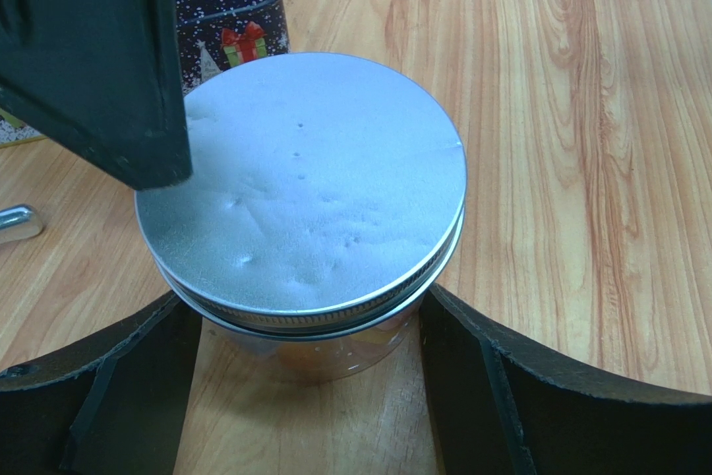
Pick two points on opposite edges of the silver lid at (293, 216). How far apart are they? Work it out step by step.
True size ~ 8.2 cm
Edge pixels: (223, 333), (385, 66)
Size in the image = sqrt((385 - 223)**2 + (333 - 66)**2) = 312 px
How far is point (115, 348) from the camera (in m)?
0.087
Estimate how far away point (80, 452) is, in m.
0.069
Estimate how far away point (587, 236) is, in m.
0.161
